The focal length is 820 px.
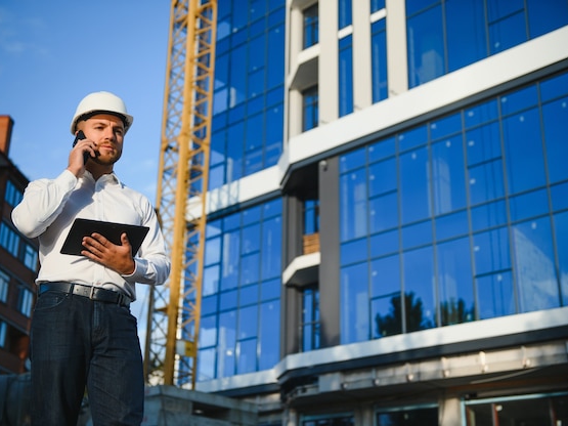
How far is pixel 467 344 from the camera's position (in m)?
23.8

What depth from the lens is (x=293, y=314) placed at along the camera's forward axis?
32.7 m

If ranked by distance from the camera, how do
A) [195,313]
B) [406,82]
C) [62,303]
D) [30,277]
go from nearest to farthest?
[62,303]
[406,82]
[195,313]
[30,277]

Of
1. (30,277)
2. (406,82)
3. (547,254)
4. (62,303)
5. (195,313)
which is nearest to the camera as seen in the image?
(62,303)

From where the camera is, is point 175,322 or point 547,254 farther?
point 175,322

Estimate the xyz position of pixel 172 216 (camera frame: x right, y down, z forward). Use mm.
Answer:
(-5657, 182, 41742)

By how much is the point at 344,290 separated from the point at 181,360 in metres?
13.6

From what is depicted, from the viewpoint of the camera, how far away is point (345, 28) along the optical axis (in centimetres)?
3202

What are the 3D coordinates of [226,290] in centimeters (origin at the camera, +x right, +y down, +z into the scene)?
(-256, 345, 3675)

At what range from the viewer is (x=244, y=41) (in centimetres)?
4023

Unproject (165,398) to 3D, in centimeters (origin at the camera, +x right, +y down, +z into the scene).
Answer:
(-462, 722, 3201)

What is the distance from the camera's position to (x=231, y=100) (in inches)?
1574

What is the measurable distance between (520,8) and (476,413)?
12507 mm

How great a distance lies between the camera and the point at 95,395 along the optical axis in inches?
151

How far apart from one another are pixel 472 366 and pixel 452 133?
738 cm

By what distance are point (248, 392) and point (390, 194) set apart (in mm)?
11629

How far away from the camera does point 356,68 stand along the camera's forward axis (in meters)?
30.2

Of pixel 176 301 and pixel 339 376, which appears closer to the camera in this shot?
pixel 339 376

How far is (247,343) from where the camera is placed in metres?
34.7

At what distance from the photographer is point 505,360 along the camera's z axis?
23.4m

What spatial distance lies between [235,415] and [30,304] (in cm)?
2225

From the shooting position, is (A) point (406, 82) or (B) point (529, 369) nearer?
(B) point (529, 369)

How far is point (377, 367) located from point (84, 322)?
22.8 metres
